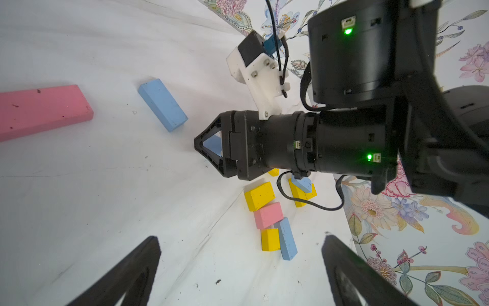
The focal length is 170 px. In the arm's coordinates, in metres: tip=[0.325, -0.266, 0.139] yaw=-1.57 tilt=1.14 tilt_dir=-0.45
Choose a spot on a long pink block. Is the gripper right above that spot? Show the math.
Long pink block: pixel (39, 111)
Spot straight below the gripper: (157, 247)
Offset right in the picture ≈ -0.119 m
Offset up in the picture ≈ 0.090 m
Picture right, in the arm's axes = (cos(yaw), sin(yaw)) = (cos(-1.57), sin(-1.57)) = (0.001, -1.000)
Picture up, in the arm's axes = (-sin(yaw), cos(yaw)) = (1.000, 0.001)
Move = offset right · picture right + offset up · picture up = -0.119 · (0.001, -1.000) + 0.090 · (1.000, 0.001) = (0.090, 0.119) m
New position = tip + move = (0.325, -0.266) + (0.090, 0.119) = (0.415, -0.147) m
Distance to move = √(0.090² + 0.119²) = 0.149 m
Lined up (within 0.02 m)? 0.149 ≥ 0.02, so no
